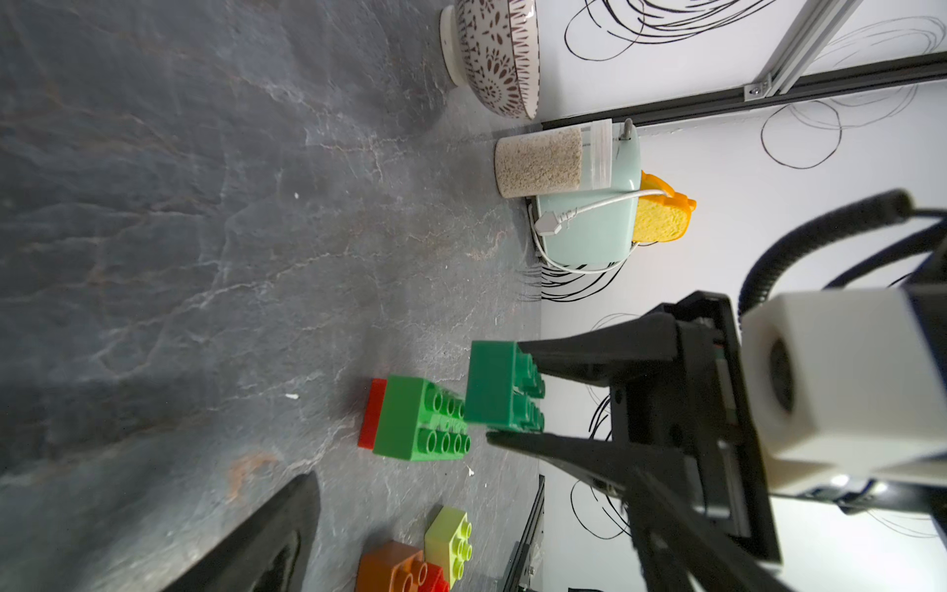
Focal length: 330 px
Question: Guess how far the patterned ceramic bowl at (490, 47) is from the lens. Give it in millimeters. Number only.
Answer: 211

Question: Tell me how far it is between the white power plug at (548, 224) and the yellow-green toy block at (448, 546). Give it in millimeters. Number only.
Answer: 383

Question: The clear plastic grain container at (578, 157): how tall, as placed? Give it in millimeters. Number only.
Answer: 112

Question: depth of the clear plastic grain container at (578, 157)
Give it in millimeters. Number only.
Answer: 343

